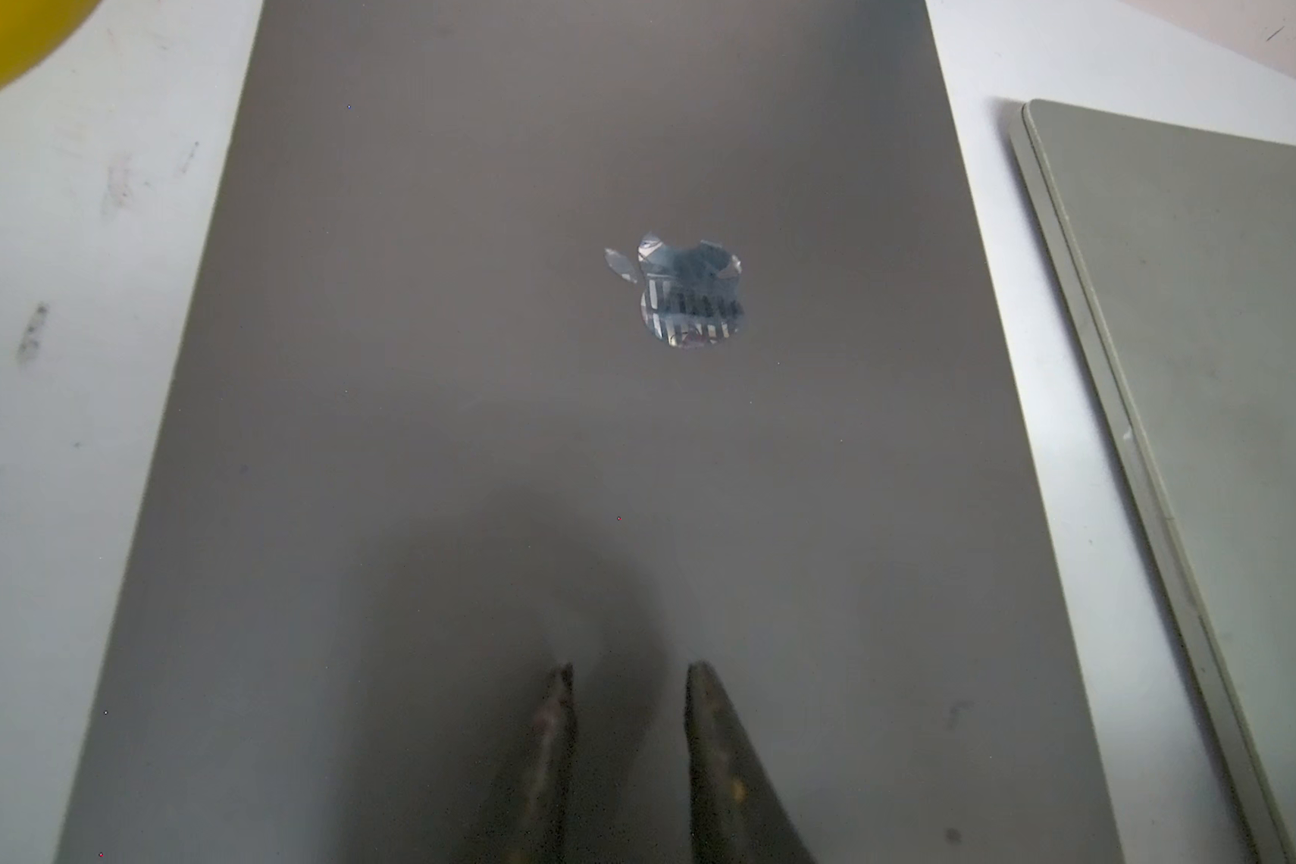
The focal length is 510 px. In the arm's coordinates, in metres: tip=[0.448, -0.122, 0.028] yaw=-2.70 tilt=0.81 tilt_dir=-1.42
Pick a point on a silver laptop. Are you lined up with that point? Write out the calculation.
Silver laptop: at (1198, 347)
Spot straight below the gripper: (615, 680)
Offset right in the picture ≈ 0.216 m
Offset up in the picture ≈ 0.090 m
Picture right, in the arm's axes = (cos(yaw), sin(yaw)) = (cos(-2.70), sin(-2.70)) = (-0.904, -0.427)
Picture up, in the arm's axes = (-sin(yaw), cos(yaw)) = (0.427, -0.904)
Move = offset right * picture right + offset up * picture up = 0.216 * (-0.904, -0.427) + 0.090 * (0.427, -0.904) = (-0.157, -0.174) m
Goal = tip + move = (0.448, -0.122) + (-0.157, -0.174) = (0.291, -0.296) m
Length of the move = sqrt((-0.157)^2 + (-0.174)^2) = 0.234 m
Lined up (within 0.02 m)? 0.234 >= 0.02, so no
